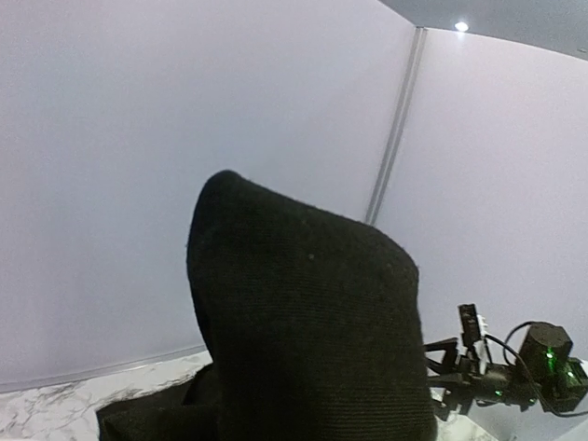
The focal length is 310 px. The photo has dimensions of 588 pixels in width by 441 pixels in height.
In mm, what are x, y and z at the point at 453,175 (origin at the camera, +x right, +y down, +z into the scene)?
(416, -119, 745)

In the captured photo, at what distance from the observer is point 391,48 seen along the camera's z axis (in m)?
0.735

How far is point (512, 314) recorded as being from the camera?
61.6 centimetres

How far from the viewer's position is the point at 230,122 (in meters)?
0.577

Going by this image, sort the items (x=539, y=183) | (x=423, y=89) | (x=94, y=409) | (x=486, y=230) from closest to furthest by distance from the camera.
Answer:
1. (x=94, y=409)
2. (x=539, y=183)
3. (x=486, y=230)
4. (x=423, y=89)

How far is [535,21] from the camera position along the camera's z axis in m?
0.448

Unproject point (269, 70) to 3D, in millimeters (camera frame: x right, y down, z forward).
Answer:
(-49, -296, 573)

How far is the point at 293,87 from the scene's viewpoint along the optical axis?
622 mm

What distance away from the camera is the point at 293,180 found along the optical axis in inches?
28.77

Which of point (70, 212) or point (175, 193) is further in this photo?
point (175, 193)

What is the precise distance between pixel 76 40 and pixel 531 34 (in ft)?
2.966

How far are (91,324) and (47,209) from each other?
0.905 ft

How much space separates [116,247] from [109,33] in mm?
384

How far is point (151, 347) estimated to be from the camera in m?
0.676

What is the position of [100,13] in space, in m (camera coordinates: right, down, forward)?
(-0.300, -0.320, 0.350)

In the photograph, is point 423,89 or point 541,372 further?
point 423,89

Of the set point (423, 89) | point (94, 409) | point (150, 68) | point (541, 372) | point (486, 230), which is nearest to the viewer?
point (541, 372)

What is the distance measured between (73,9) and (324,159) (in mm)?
626

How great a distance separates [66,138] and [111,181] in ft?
0.369

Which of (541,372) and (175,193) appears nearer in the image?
(541,372)

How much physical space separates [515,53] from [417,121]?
0.343 meters

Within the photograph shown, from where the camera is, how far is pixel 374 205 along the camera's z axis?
94.6 cm

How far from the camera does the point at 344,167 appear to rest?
81.5 cm
